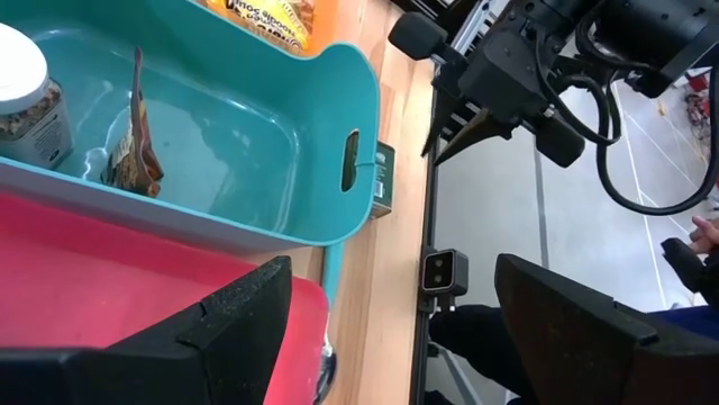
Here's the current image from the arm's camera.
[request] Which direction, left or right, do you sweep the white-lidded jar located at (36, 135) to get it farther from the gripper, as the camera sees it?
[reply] left
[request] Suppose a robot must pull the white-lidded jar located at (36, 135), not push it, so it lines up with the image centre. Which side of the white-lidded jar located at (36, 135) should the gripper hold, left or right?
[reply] right
